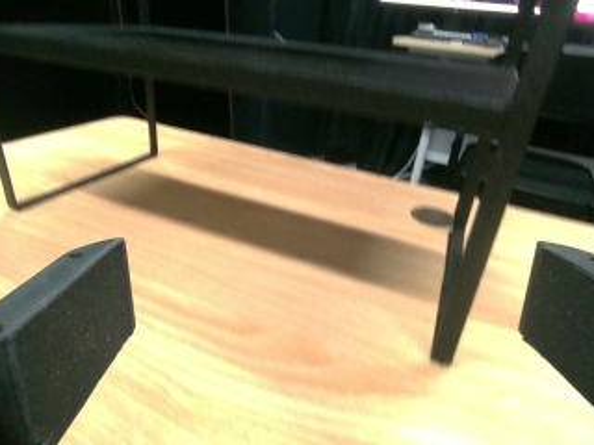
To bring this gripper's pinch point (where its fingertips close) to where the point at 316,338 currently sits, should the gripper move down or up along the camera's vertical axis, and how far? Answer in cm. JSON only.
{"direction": "down", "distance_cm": 7.2}

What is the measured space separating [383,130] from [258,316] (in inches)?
84.15

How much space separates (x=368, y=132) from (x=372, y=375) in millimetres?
2197

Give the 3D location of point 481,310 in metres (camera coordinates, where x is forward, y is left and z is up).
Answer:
(0.318, -0.145, -0.069)

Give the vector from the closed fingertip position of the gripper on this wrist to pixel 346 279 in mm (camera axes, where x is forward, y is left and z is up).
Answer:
(224, -34, -41)

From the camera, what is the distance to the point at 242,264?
1.124 ft

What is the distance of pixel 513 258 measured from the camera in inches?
15.50

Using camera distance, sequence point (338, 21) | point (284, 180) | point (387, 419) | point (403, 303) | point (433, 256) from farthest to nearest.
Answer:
point (338, 21), point (284, 180), point (433, 256), point (403, 303), point (387, 419)

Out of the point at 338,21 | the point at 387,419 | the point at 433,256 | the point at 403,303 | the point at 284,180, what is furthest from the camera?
the point at 338,21

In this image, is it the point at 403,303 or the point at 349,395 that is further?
the point at 403,303

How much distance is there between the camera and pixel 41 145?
537mm

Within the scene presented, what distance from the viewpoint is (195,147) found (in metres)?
0.591

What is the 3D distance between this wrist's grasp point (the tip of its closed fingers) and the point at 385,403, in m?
0.164

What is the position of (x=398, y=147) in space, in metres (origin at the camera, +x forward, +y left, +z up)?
(2.272, -0.565, 0.421)

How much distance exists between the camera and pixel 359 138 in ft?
7.775

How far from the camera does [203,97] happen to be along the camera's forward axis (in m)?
1.538

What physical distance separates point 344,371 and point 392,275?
0.120m

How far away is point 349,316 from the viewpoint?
0.298 m

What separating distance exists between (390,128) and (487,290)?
6.658 feet

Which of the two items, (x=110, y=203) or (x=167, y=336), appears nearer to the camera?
(x=167, y=336)

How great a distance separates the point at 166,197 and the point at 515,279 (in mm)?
354

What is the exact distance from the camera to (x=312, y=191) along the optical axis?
48.7 centimetres

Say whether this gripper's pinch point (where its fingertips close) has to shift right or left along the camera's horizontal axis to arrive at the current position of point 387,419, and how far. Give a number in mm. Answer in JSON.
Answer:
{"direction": "right", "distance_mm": 44}

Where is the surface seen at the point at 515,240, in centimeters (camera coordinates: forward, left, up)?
(42.7, -22.9, -1.9)

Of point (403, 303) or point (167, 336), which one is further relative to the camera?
point (403, 303)

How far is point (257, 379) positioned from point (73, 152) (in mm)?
436

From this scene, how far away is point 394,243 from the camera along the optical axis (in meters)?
0.395
